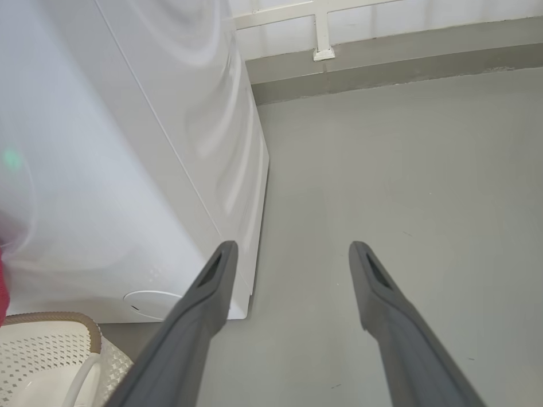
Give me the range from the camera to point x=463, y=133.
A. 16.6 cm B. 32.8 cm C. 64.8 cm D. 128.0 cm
C
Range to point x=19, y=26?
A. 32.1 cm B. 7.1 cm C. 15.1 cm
C
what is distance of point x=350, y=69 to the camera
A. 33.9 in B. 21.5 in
A
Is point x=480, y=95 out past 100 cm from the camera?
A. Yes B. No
B
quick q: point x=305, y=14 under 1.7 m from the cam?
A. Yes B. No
A
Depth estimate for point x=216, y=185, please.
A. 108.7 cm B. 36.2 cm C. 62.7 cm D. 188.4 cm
B
